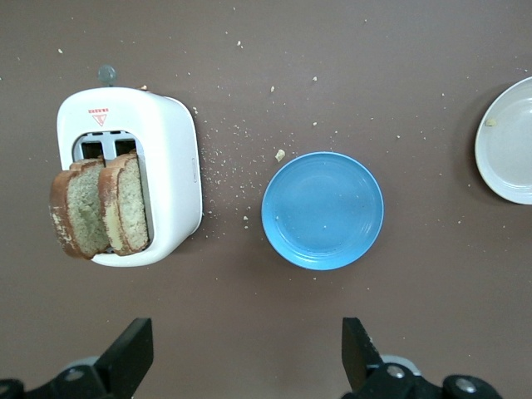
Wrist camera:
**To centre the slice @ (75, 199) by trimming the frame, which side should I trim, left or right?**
right

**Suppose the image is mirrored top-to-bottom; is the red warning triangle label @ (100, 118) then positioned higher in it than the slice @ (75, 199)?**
no

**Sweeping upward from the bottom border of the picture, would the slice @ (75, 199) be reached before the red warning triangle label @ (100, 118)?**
yes

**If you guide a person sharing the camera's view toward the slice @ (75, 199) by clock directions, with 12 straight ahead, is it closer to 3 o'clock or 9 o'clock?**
9 o'clock

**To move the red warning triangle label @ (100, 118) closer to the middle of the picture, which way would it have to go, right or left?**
right

